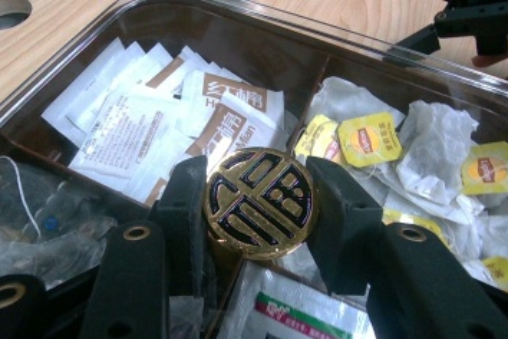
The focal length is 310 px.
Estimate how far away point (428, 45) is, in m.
0.234
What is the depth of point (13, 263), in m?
0.119
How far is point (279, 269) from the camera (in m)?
0.125
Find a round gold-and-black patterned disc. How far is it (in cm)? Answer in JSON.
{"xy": [259, 207], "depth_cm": 8.9}
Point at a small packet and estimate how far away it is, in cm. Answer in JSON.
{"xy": [370, 147], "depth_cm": 17.0}
